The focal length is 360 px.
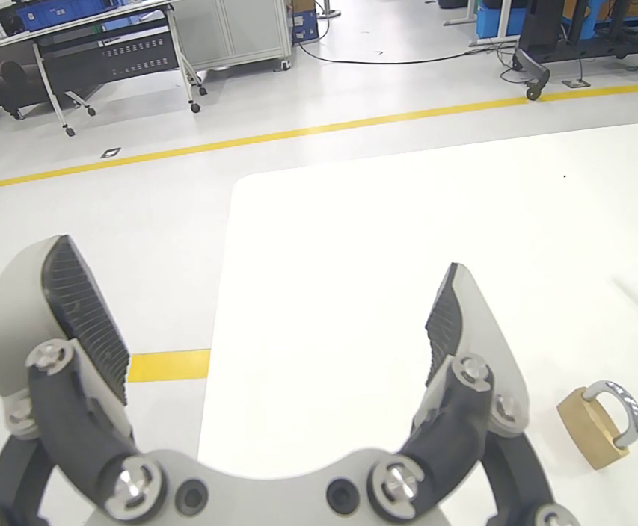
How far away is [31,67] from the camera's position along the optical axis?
8.644ft

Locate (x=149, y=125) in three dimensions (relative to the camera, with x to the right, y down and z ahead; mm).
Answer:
(-1263, -1038, 2511)

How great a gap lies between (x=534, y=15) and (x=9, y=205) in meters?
3.349

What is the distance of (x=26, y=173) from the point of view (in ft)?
7.244

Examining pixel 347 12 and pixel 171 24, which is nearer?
pixel 171 24

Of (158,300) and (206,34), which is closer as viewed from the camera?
(158,300)

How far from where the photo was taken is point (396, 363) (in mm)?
309

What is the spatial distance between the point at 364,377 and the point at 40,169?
2838mm

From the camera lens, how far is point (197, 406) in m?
1.008

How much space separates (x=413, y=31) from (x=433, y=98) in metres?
1.479

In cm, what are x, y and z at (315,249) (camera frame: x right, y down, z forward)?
(-0.4, -1.6, 40.7)

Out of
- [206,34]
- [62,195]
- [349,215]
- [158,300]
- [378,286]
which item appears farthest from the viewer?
[206,34]

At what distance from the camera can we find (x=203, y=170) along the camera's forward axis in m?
1.934

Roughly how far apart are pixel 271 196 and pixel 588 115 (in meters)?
2.105

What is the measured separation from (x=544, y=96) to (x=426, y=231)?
221.0cm

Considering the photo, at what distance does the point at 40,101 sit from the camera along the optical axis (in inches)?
114.07

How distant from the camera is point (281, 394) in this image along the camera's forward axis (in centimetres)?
29.8

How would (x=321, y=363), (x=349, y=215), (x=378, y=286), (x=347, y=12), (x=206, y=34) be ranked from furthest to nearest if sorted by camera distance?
(x=347, y=12), (x=206, y=34), (x=349, y=215), (x=378, y=286), (x=321, y=363)

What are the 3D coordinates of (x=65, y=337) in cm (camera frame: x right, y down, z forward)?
(-6.3, 1.9, 8.2)

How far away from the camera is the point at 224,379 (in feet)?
1.018

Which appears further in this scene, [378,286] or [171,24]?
[171,24]

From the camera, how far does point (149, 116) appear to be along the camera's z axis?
2606 millimetres

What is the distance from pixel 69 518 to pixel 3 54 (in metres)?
3.600
